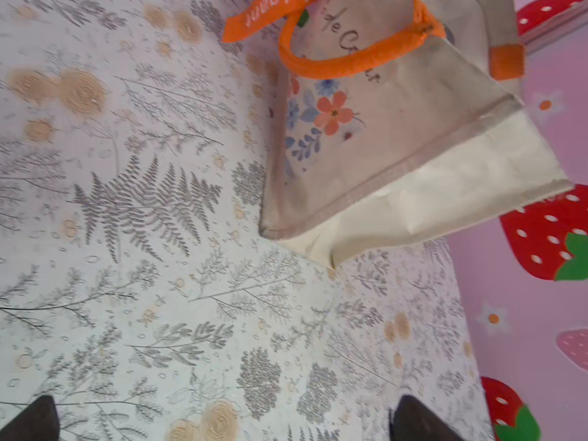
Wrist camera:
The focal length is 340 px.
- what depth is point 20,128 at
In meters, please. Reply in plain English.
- It's 0.240 meters away.
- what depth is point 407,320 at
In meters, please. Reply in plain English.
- It's 0.588 meters away.
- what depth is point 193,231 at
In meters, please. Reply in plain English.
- It's 0.336 meters away.
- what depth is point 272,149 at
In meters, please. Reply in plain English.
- It's 0.437 meters away.
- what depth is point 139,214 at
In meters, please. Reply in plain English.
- It's 0.297 meters away.
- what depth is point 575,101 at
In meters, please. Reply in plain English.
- It's 0.722 meters away.
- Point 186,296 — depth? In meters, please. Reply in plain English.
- It's 0.313 meters away.
